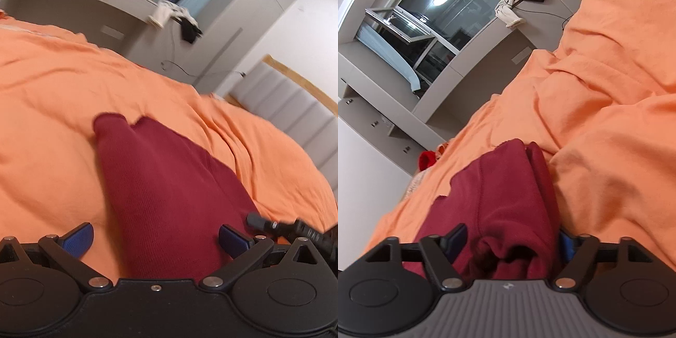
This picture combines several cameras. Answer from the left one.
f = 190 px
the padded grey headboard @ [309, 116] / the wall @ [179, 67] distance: 1.229 m
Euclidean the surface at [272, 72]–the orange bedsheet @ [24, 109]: 1.611 m
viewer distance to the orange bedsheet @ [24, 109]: 0.167 m
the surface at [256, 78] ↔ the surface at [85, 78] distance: 1.446 m
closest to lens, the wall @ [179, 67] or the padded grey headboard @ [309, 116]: the padded grey headboard
